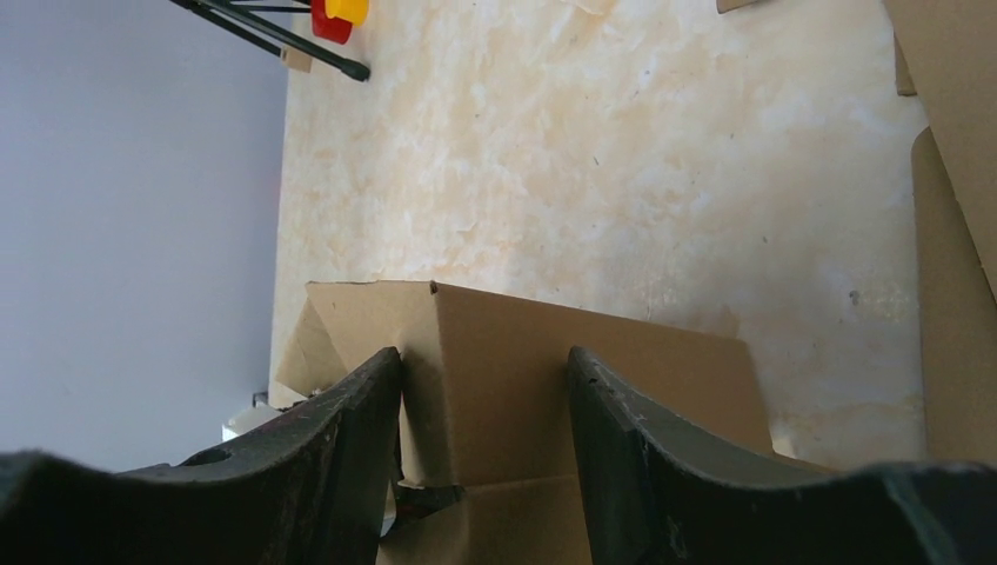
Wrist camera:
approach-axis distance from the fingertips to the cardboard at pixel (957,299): 32 millimeters
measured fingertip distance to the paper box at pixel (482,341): 16 millimeters
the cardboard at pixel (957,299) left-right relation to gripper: Right
